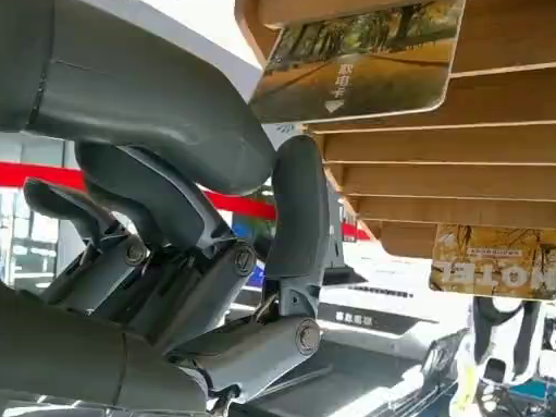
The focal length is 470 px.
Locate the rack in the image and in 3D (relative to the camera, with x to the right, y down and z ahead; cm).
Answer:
(521, 142), at (9.4, -2.5, 18.3)

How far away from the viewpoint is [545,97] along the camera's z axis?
0.16 meters

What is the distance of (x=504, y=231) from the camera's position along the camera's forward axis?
23.5 cm

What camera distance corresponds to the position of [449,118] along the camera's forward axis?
0.17 meters

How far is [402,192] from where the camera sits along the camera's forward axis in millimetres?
230

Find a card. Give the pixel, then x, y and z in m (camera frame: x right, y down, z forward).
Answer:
[356, 72], at (0.021, -0.037, 0.131)

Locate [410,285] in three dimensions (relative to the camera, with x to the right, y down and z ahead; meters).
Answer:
(2.203, 1.288, 7.782)

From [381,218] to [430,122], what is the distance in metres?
0.09

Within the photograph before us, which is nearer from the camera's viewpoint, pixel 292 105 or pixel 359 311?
pixel 292 105

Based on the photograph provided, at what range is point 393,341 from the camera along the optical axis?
25.400 ft

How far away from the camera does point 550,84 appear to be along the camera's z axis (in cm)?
16.0

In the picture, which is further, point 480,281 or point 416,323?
point 416,323

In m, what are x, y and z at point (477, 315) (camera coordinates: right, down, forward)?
(0.823, 0.442, 1.928)

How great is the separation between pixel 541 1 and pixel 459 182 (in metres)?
0.09

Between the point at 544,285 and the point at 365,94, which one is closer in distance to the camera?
the point at 365,94

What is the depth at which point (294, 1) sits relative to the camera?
0.15 metres

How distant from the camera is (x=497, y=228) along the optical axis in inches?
9.25

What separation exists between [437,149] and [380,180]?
4.3cm

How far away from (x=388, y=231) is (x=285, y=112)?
167mm
